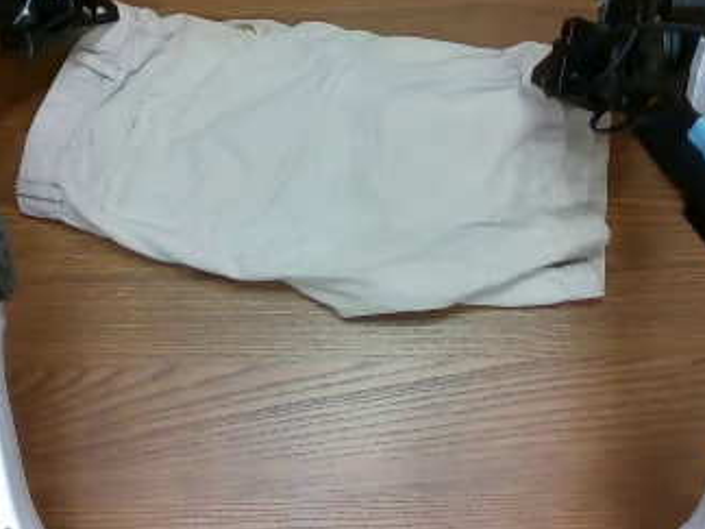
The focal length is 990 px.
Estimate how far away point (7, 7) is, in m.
0.836
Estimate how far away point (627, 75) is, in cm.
82.2
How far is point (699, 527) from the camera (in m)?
0.672
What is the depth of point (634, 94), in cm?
83.1
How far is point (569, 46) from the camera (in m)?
0.851
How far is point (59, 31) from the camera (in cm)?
88.8
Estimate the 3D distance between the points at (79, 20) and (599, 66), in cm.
45.6
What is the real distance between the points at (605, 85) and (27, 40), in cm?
51.0
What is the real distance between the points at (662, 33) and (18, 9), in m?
0.520
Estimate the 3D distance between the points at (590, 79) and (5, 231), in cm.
50.1
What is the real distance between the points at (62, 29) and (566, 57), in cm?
44.3
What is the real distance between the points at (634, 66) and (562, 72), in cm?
6.3
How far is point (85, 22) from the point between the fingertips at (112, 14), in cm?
6.6
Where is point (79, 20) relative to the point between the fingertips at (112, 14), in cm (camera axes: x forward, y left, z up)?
-7.4, 1.4, -2.1
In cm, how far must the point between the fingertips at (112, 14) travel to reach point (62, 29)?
8.5
